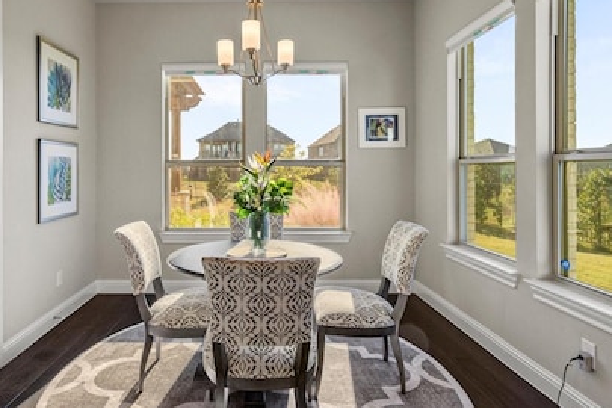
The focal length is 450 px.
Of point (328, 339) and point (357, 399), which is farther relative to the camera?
point (328, 339)

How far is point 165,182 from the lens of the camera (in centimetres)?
449

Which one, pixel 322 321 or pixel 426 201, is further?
pixel 426 201

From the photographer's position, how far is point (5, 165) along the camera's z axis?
2.71 meters

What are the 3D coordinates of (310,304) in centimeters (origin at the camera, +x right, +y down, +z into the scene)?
(1, 40, 189)

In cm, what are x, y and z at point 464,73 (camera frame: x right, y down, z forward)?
(130, -110, 388)

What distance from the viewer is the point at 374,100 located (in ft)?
15.1

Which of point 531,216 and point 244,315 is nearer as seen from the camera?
point 244,315

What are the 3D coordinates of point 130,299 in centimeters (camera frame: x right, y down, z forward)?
(-167, 90, 417)

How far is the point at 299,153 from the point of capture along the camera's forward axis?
4628mm

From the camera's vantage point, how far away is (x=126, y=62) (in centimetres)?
429

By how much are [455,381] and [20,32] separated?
361cm

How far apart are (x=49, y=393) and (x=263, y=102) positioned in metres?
3.09

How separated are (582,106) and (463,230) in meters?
1.59

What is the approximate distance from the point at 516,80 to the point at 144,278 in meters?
2.57

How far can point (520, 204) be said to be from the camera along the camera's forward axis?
2.98m

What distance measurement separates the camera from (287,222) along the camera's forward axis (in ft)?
15.3

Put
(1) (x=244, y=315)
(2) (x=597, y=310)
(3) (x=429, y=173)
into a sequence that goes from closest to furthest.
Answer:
(1) (x=244, y=315), (2) (x=597, y=310), (3) (x=429, y=173)

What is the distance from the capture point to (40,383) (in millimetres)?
2551

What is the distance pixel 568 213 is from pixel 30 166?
3.47m

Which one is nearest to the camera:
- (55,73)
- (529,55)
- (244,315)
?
(244,315)

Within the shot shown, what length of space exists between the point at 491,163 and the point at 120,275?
3490mm

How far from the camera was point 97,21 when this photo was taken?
167 inches
